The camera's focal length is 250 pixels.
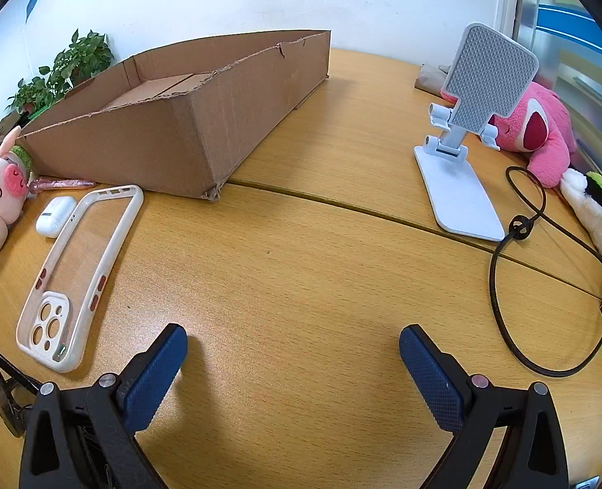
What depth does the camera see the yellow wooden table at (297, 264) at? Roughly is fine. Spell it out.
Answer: Fourteen centimetres.
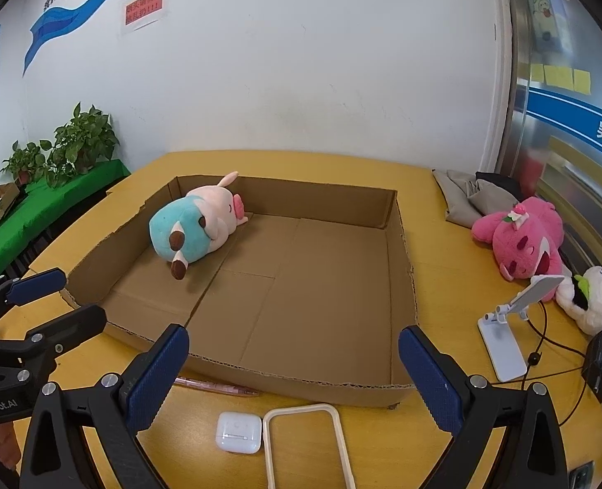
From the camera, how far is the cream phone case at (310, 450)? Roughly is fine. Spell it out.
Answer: Eighteen centimetres.
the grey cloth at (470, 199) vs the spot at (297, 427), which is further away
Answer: The grey cloth at (470, 199).
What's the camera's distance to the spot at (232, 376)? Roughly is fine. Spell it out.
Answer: Twenty centimetres.
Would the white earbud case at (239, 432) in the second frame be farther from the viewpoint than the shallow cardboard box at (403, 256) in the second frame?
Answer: No.
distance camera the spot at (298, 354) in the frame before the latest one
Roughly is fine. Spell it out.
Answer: Eleven centimetres.
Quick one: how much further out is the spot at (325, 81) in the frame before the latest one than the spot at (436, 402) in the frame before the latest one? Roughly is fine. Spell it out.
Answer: Twenty-eight centimetres.
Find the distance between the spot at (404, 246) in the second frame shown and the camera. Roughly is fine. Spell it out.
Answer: Thirty-one centimetres.
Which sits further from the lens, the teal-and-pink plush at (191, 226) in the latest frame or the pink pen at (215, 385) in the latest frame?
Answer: The teal-and-pink plush.
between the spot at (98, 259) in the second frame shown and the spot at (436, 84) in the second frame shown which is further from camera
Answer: The spot at (436, 84) in the second frame shown.
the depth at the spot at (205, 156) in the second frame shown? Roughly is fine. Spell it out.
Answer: Eighty-eight centimetres.
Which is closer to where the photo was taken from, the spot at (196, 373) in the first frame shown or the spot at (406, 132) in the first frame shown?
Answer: The spot at (196, 373) in the first frame shown.
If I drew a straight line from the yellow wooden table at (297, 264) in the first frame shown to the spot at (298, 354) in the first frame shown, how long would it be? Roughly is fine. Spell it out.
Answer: Five centimetres.
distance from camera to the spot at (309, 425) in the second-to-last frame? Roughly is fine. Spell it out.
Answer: Nine centimetres.
